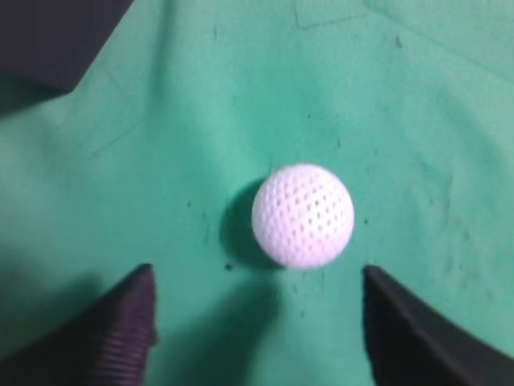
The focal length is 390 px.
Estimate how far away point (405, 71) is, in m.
0.174
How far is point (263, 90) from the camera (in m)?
0.178
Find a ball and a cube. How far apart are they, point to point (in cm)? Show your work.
Ball: pixel (303, 214), depth ≈ 14.3 cm
Cube: pixel (56, 36), depth ≈ 14.3 cm
Offset across the image ≈ 11.0 cm
Depth offset = 14.3 - 14.3 = 0.0 cm
Distance = √(offset across the image² + depth offset²) = √(11.0² + 0.0²) = 11.0 cm
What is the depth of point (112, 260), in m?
0.188
